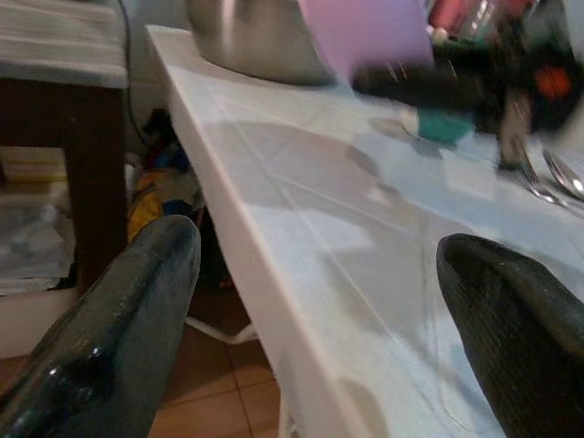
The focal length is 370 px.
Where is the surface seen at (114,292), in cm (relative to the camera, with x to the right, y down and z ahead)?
(-3.2, 1.3, 6.3)

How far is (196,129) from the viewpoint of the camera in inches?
11.40

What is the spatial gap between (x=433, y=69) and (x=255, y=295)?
146 mm

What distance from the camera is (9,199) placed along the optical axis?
32.30 inches

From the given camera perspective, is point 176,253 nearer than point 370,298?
Yes

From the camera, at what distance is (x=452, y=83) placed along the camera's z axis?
0.608 ft

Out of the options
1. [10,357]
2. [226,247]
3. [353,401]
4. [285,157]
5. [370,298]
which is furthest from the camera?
[10,357]

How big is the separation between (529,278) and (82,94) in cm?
40.6

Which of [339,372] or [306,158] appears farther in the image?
[306,158]

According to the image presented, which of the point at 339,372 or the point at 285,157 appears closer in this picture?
the point at 339,372

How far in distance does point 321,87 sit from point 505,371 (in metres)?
0.46

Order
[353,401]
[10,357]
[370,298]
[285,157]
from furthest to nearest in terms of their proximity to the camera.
[10,357] > [285,157] > [370,298] > [353,401]

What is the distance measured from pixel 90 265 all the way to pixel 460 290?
518 millimetres

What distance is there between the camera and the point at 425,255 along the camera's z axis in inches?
7.88

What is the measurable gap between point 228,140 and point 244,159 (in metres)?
0.03

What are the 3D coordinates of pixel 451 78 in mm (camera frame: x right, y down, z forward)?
(78, -70, 185)

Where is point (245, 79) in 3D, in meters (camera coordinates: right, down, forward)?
(-0.061, -0.162, 0.438)

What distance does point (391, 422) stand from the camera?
0.11m

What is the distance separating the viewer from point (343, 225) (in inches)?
8.16

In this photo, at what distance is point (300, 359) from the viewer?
142 millimetres

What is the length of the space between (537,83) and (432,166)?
150mm

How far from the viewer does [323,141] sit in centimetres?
31.3

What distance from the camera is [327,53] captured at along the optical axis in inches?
8.61
